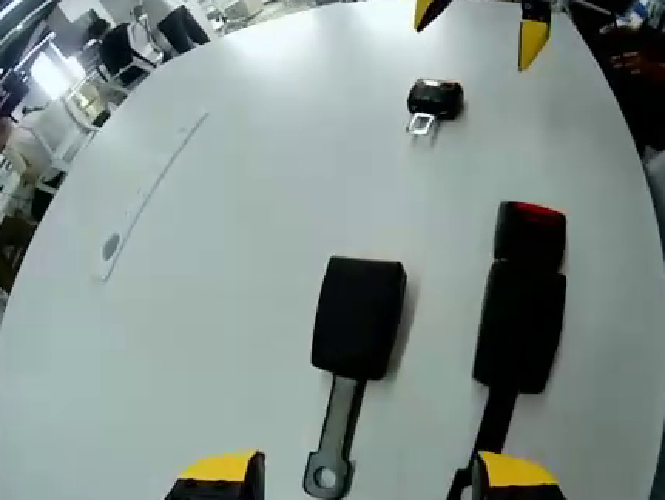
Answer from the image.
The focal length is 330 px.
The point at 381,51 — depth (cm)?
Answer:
around 40.9 centimeters
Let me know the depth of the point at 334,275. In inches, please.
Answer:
around 8.3 inches
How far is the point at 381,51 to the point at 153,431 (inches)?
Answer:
around 20.9 inches
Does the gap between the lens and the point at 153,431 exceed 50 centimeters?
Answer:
no
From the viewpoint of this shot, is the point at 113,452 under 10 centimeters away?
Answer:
no
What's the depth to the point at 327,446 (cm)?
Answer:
around 18.2 centimeters
